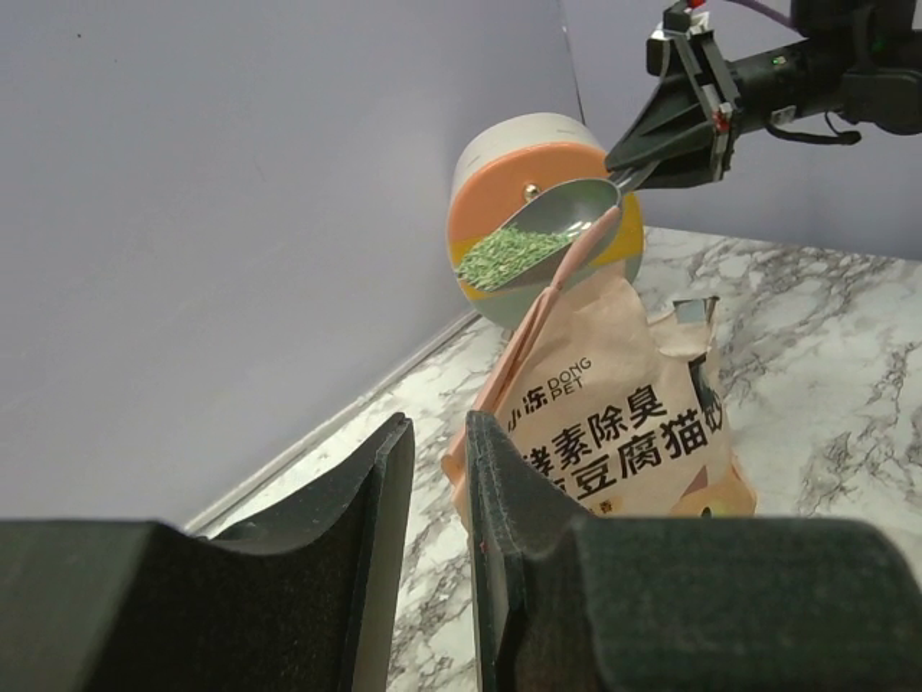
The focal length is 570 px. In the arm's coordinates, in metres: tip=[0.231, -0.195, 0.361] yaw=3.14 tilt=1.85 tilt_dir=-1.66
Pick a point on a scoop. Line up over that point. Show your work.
Scoop: pixel (568, 208)
Spot straight below the gripper: below the picture
Offset right in the picture ≈ 0.070 m
Offset up in the picture ≈ 0.326 m
Picture right, in the arm's axes = (cos(yaw), sin(yaw)) = (cos(3.14), sin(3.14)) = (-1.000, 0.002)
Picture up, in the arm's axes = (-sin(yaw), cos(yaw)) = (-0.002, -1.000)
Move = offset right × picture right + offset up × picture up = 0.070 × (-1.000, 0.002) + 0.326 × (-0.002, -1.000) = (-0.071, -0.326) m
Target = tip + move = (0.231, -0.195) + (-0.071, -0.326) = (0.160, -0.521) m
Length of the move = √((-0.071)² + (-0.326)²) = 0.334 m
Lined up before moving (within 0.02 m)? 0.334 ≥ 0.02, so no
